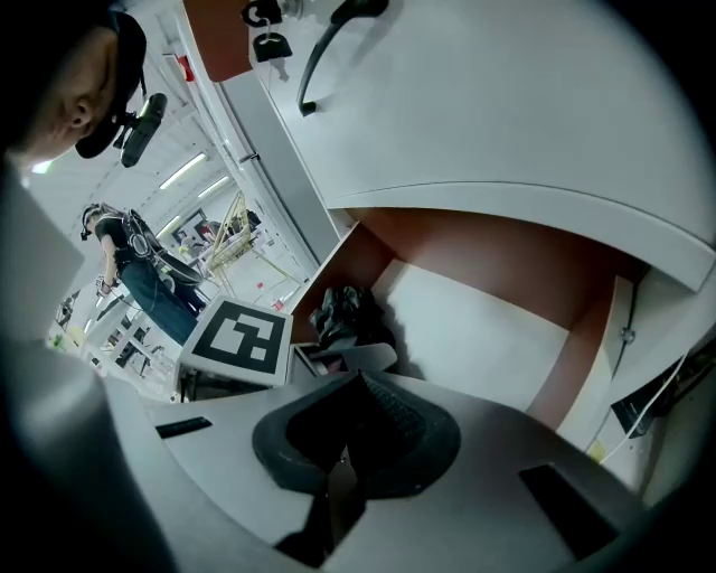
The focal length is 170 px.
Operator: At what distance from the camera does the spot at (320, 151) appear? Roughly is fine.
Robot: 5in
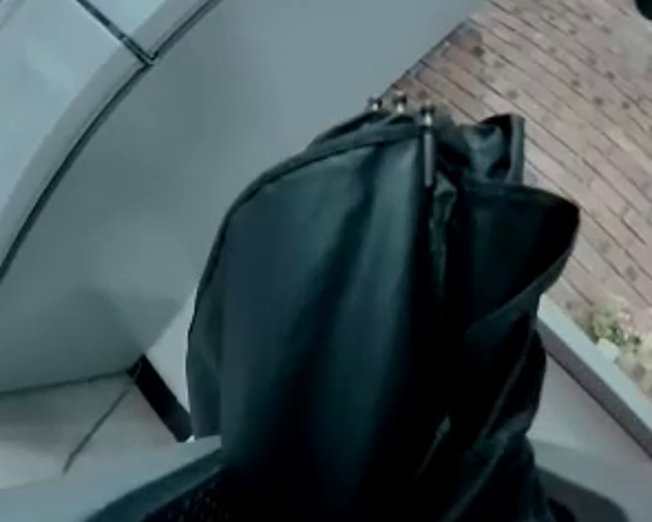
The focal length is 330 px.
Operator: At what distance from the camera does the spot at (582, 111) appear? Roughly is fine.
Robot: 29in
